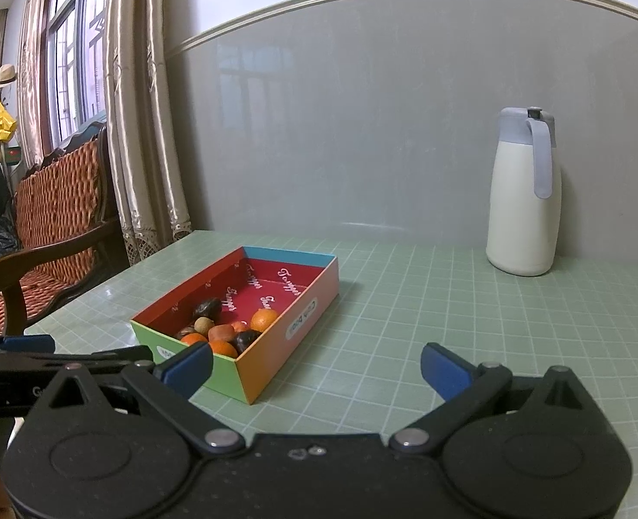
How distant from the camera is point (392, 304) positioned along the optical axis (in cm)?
43.2

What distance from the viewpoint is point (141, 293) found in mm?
511

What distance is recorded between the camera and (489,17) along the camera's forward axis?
41.3 cm

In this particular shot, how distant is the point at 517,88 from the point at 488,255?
0.32 m

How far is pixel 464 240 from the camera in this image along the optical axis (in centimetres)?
60.3

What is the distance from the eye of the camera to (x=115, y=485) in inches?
1.39

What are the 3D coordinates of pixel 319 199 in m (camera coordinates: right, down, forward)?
(0.002, -0.136, 0.717)

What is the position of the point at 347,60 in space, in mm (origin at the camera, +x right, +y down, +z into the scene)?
(60, -408, 570)

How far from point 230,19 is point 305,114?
0.37m

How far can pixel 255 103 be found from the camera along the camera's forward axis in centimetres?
69.5

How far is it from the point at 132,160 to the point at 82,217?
0.36m

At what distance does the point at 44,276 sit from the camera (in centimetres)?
109.9

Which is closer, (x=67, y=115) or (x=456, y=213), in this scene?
(x=456, y=213)

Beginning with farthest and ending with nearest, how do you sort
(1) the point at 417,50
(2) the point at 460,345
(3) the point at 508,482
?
(1) the point at 417,50 → (2) the point at 460,345 → (3) the point at 508,482

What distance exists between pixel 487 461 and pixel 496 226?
0.51 metres

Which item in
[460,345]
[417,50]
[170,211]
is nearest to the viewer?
[460,345]

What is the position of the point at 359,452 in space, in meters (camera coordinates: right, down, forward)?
(0.008, 0.036, 0.052)

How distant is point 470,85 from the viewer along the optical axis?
0.49 meters

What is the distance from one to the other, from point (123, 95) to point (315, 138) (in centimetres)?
54.5

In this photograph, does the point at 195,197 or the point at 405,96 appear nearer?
the point at 405,96

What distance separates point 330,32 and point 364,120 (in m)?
0.21

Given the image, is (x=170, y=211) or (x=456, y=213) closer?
(x=456, y=213)

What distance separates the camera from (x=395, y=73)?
0.54 meters
